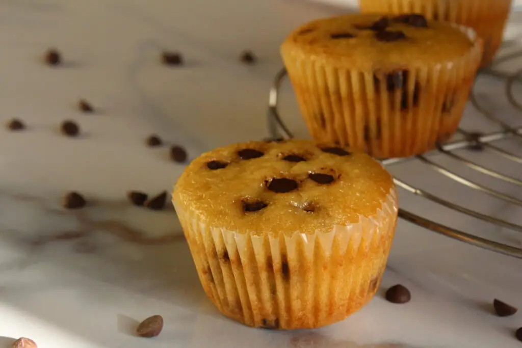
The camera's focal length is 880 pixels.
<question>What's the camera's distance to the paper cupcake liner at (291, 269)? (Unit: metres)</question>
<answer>0.267 m</answer>
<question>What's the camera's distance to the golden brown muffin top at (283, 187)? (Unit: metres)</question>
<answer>0.276 m</answer>
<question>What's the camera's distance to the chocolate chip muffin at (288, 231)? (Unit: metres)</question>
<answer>0.260 m</answer>
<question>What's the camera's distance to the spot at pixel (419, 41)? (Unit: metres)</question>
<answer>0.342 m</answer>
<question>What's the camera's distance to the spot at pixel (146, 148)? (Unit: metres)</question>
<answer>0.386 m</answer>
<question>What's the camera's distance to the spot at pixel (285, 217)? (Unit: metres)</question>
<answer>0.264 m</answer>
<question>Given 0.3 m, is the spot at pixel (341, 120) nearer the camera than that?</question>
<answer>no</answer>
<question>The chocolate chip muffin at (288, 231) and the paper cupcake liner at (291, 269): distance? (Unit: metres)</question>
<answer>0.014 m</answer>
